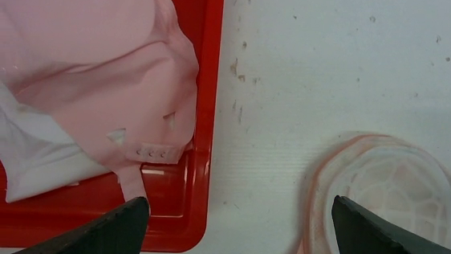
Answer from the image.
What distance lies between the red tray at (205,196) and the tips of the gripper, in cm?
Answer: 9.4 centimetres, roughly.
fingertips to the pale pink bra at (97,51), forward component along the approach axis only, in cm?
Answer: 14.7 centimetres more.
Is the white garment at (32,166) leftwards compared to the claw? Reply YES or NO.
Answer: YES
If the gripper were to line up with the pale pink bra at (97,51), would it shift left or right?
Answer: It's left for the pale pink bra at (97,51).
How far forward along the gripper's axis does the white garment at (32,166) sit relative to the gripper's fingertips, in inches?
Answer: Roughly 3.4 inches ahead of the tips.
